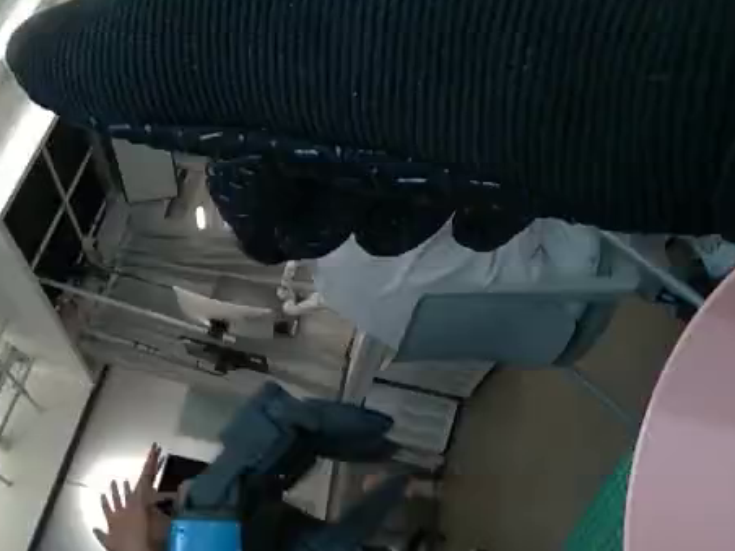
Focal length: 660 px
Is the spot at pixel (342, 275) less than 0.8 m away from where the picture was taken? Yes or no?

No.

Please report the distance between the lens and the spot at pixel (586, 259). Roughly is fine.

1.3 m.

Say the depth of the spot at pixel (574, 278). Roughly is fine.

1.3 m.

